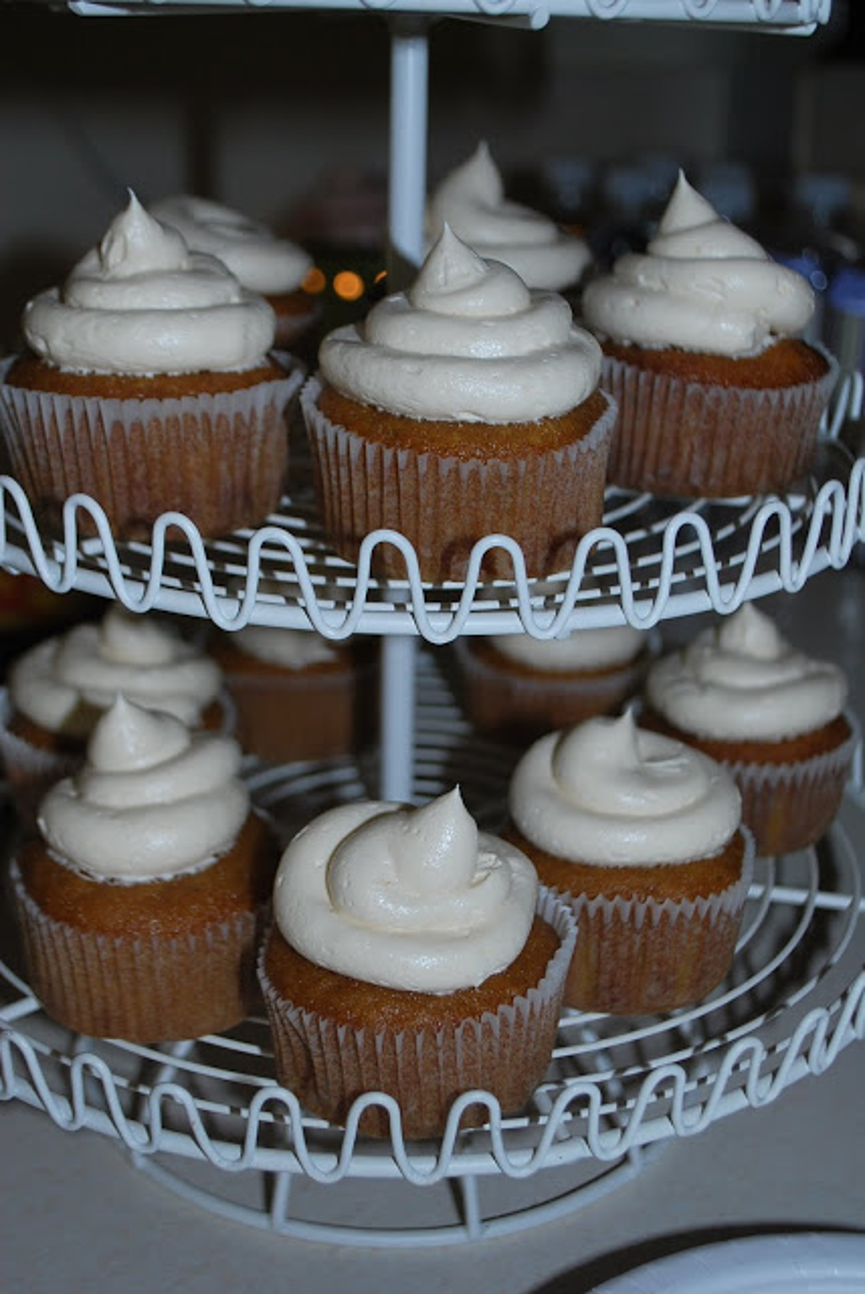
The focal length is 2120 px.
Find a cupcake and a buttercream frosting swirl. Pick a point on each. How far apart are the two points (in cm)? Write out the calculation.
Cupcake: pixel (413, 965), depth ≈ 46.6 cm
Buttercream frosting swirl: pixel (465, 346), depth ≈ 47.8 cm
Difference in the image plane ≈ 13.8 cm
Depth difference = 47.8 - 46.6 = 1.2 cm
Straight-line distance = √(difference in the image plane² + depth difference²) = √(13.8² + 1.2²) = 13.9 cm
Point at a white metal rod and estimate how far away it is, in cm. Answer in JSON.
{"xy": [397, 716], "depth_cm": 56.9}
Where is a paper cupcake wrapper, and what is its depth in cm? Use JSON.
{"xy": [425, 1054], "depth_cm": 47.3}
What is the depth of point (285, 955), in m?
0.49
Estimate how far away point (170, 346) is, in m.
0.50
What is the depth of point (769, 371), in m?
0.54
